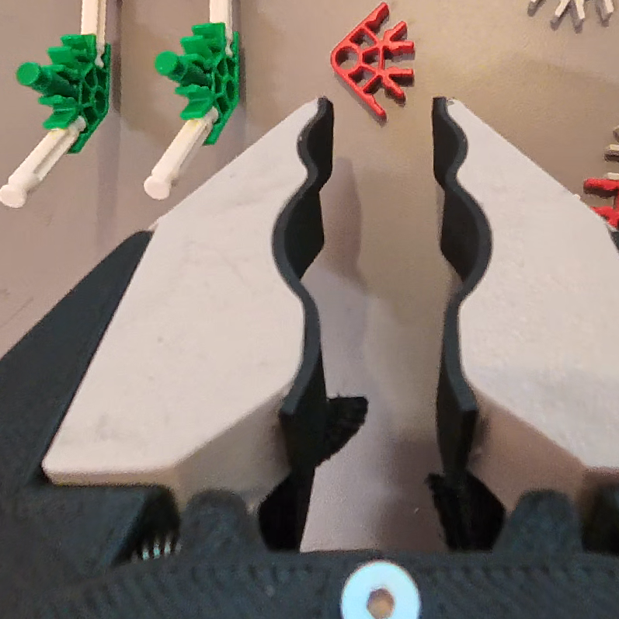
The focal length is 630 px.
Prompt: The spot at pixel (1,148) or the spot at pixel (554,126): which one is nearer the camera?
Response: spot at pixel (554,126)

Prompt: I'd like the distance from the camera to the spot at pixel (450,398). [m] Leave out the unit.
Response: 0.077

Prompt: Kindly provide the distance between the spot at pixel (201,449) and the spot at pixel (349,370). [m] Leave out the unit.
Response: 0.112

Prompt: State how much farther from the camera the spot at pixel (17,41) is than the spot at pixel (201,449). [m] Leave out the unit.
Response: 0.122

Prompt: Given 0.3 metres, is the spot at pixel (349,370) nearer the camera than that? True or false?
Response: true

Prompt: Compute the depth of the spot at pixel (422,539) in camera coordinates. [m] Leave out the unit.
Response: 0.182

